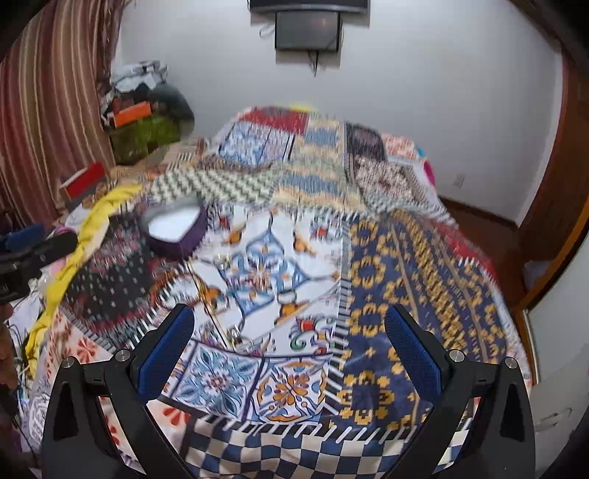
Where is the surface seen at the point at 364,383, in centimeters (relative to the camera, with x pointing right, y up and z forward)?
(5.6, -9.9, 13.4)

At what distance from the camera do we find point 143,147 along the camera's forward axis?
4.198 feet

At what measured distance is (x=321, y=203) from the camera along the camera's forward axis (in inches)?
13.26

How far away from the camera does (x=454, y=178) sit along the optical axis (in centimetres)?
135.4

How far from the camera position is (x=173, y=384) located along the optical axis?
15.5 centimetres

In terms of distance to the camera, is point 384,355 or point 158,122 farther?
point 158,122

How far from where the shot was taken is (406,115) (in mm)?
1182

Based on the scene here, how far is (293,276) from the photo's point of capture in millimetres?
263

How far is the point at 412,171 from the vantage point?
2.055 feet

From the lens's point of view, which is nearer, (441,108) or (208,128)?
(441,108)

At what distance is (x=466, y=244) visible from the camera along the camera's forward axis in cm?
27.2

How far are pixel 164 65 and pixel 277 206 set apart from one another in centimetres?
173.5

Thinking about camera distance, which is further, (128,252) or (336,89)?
(336,89)

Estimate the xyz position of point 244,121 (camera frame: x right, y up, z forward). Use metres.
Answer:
(-0.148, 0.425, 0.704)

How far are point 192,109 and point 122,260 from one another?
1.707 m

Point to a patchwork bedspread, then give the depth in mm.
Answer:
(368, 258), 249 mm

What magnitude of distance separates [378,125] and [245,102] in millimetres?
942

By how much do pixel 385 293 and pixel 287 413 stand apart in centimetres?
14.2
